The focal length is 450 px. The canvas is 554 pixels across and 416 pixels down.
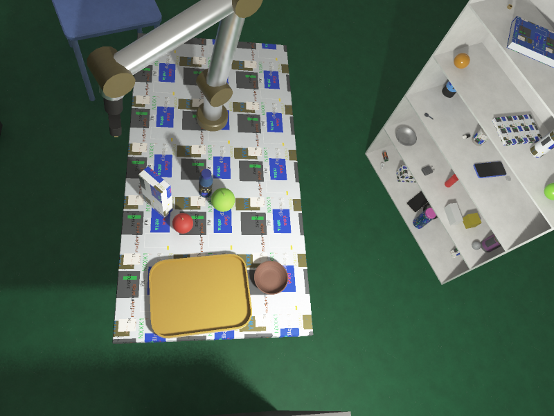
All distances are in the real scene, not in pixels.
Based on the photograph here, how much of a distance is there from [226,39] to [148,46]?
23.5 centimetres

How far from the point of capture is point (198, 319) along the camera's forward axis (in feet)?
4.237

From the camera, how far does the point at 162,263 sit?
1.336m

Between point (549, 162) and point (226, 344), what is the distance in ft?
4.957

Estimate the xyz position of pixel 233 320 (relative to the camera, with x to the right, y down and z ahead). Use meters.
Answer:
(-0.129, 0.330, 1.308)

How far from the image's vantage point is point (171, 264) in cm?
134.3

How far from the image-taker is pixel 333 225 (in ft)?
7.610

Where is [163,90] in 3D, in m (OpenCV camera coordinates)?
(-0.404, -0.419, 1.595)

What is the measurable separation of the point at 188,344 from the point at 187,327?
0.740 meters

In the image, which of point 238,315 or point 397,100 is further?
point 397,100

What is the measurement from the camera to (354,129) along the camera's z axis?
8.522 ft

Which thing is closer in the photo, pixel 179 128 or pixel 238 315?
pixel 238 315

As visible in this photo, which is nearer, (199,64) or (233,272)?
(233,272)

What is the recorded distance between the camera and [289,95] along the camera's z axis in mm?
1685

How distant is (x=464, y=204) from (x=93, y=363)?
72.38 inches

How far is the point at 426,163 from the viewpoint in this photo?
2254mm

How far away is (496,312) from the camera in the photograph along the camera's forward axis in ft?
7.489
